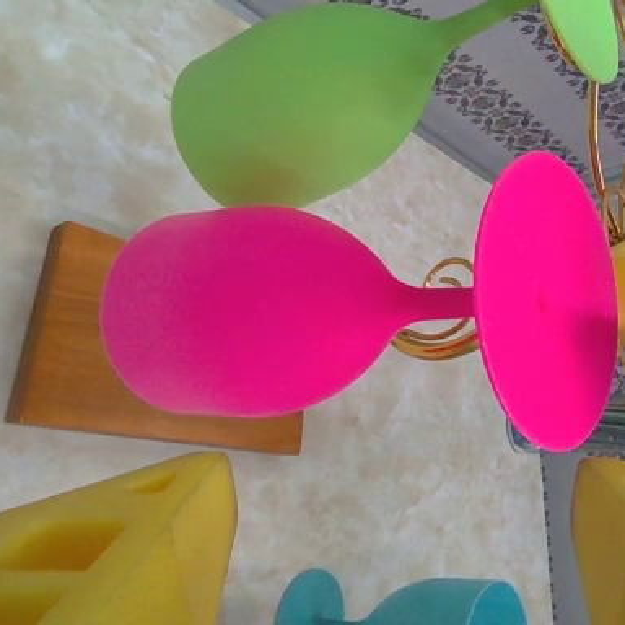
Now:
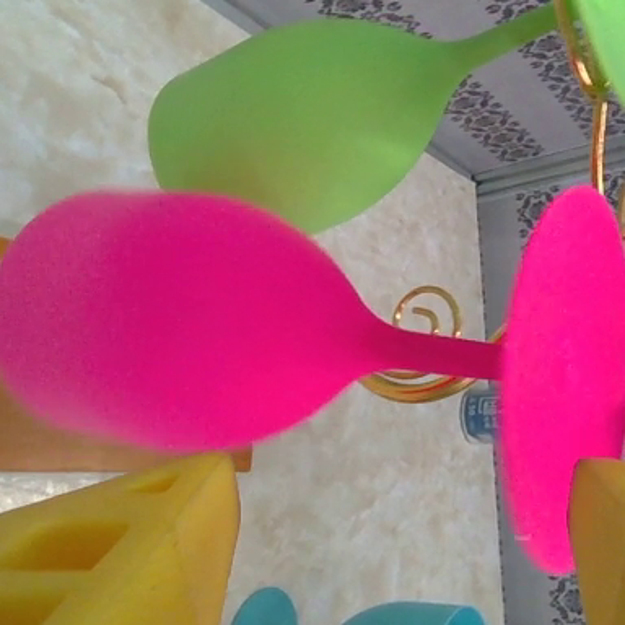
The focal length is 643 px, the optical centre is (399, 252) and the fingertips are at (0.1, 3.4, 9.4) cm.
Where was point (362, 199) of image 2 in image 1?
[360, 168]
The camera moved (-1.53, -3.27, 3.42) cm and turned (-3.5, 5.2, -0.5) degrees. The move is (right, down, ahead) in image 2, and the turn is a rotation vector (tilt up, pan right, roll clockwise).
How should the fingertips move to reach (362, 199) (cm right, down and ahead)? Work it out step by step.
Match in image 1: (360, 168)
Lens distortion: small
Corrected for the turn = (360, 168) rotated by (3.5, -5.2, 0.5) degrees = (301, 126)
Shift in y = 126 − 199 = -73 px
Pixels from centre = 126 − 252 = -126 px
Depth = (focal length × move down − pixels from centre × move ahead) ÷ shift = (643 × (-3.27) − (-126) × 3.42) ÷ (-73) = (-2102.61 − (-430.92)) ÷ (-73) = -1671.69 ÷ (-73) = 22.9 cm
Right of the camera = (x − centre x) × depth ÷ focal length = (362 − 399) × 22.9 ÷ 643 = -1.3 cm
Down from the camera = (y − centre y) × depth ÷ focal length = (199 − 252) × 22.9 ÷ 643 = -1.9 cm
Offset = (right, down, depth) − fingertips = (-1.3, -1.9, 22.9) − (0.1, 3.4, 9.4) = (-1.4, -5.3, 13.5) cm
Between the fingers? no
